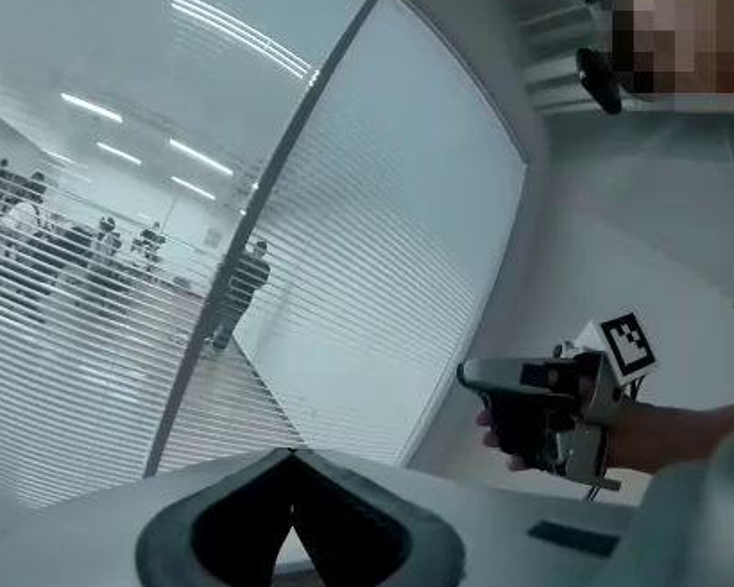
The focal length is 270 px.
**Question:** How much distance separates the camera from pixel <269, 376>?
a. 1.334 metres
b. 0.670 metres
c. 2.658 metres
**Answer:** b. 0.670 metres

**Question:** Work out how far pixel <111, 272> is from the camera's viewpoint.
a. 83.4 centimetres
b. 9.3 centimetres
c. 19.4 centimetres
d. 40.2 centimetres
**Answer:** d. 40.2 centimetres

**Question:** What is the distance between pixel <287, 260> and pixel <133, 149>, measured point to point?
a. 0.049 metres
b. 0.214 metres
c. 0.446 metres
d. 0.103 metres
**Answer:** c. 0.446 metres

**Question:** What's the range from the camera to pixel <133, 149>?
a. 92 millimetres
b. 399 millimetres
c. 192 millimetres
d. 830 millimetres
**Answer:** b. 399 millimetres

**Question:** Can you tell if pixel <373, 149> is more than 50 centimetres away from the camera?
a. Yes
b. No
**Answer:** a. Yes

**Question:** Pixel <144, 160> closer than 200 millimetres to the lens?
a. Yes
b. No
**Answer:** b. No

